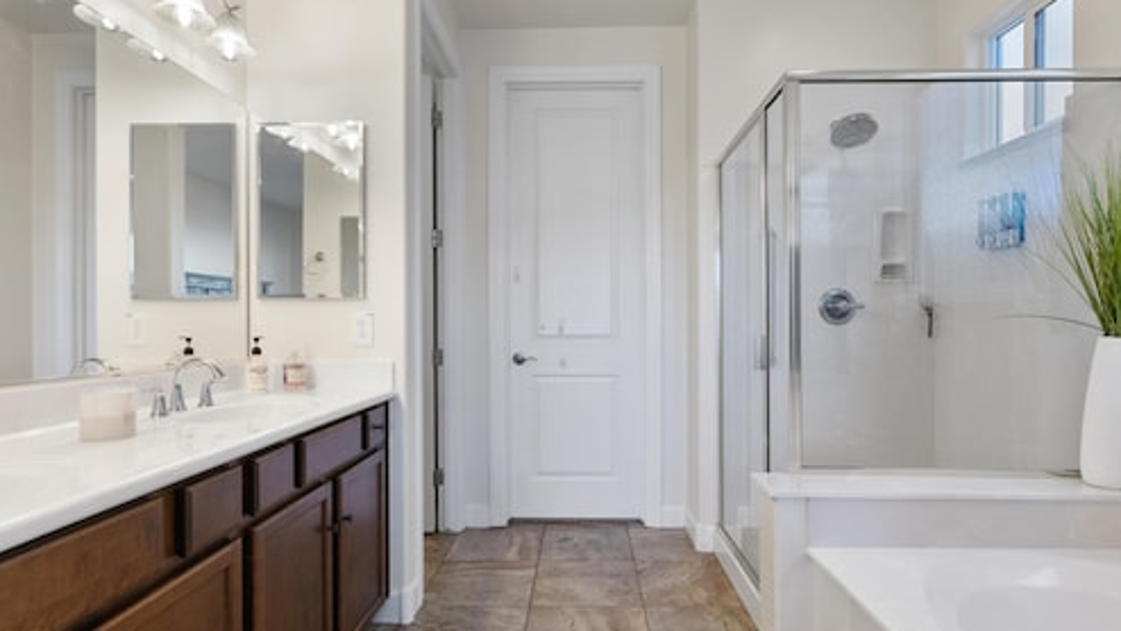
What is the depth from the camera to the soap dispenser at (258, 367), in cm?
211.5
